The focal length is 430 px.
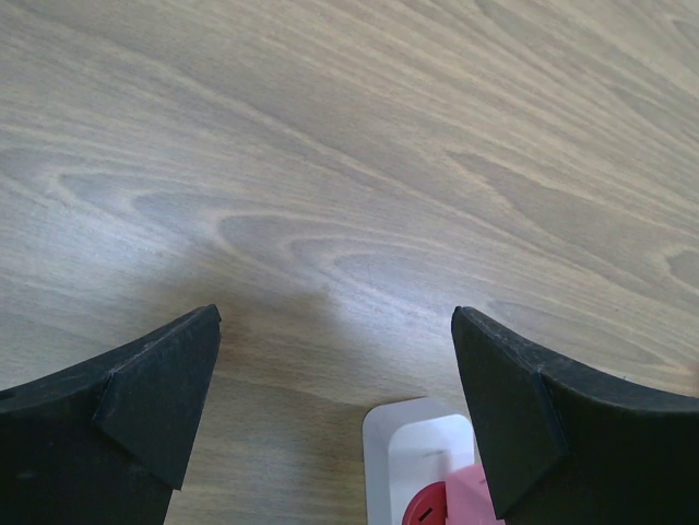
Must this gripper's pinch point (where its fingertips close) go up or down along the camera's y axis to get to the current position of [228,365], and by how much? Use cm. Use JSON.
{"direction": "down", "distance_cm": 2.7}

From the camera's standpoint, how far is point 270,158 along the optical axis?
0.653ft

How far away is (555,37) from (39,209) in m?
0.295

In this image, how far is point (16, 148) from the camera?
164 mm

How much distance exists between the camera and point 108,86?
17.6 cm

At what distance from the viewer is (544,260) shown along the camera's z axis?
0.257 m

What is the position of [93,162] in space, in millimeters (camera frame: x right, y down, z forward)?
(-106, -43, 173)

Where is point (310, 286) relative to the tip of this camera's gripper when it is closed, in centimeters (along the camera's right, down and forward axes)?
(-1.4, -0.8, 5.5)

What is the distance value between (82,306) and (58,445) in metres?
0.118

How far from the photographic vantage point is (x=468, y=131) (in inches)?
9.42

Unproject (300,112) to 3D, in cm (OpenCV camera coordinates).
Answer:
(-2.5, -7.5, 20.5)

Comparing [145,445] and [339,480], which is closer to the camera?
[145,445]

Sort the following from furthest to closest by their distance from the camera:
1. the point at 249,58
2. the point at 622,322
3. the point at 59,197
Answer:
the point at 622,322 → the point at 249,58 → the point at 59,197

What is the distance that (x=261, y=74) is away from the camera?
0.651 ft

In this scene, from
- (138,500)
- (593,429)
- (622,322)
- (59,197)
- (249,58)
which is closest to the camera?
(593,429)

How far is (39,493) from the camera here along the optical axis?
6.7 cm

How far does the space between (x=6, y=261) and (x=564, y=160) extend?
291mm

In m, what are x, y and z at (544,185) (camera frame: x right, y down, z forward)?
(0.116, -0.050, 0.258)

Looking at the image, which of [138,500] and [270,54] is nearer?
[138,500]

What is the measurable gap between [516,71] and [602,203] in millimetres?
102

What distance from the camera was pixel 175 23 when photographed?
18.6 centimetres

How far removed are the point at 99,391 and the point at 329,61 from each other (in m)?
0.184

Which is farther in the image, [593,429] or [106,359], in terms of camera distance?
[106,359]

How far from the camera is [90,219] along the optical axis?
6.78 inches

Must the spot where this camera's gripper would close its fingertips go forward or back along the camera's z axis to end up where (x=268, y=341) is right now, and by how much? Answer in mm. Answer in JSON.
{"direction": "forward", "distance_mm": 47}

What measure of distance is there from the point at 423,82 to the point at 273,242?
119 mm

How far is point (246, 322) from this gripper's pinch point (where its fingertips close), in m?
0.062
